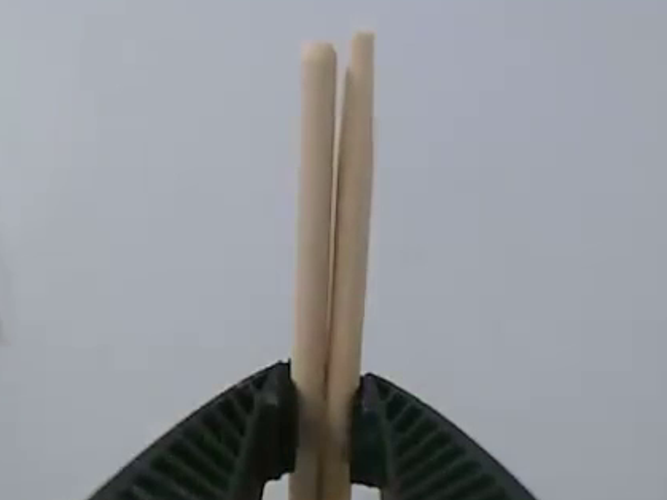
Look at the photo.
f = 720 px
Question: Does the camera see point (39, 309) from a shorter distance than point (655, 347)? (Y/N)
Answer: N

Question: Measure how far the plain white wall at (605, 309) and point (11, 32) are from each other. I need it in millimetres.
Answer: Approximately 454 millimetres

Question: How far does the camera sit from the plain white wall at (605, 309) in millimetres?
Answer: Approximately 409 millimetres

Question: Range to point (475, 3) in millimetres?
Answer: Approximately 394 millimetres

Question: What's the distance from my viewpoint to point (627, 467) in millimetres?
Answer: Approximately 431 millimetres

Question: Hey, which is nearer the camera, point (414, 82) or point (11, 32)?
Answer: Point (414, 82)

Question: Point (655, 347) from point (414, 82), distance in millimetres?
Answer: Approximately 203 millimetres

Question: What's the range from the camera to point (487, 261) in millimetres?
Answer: Approximately 429 millimetres

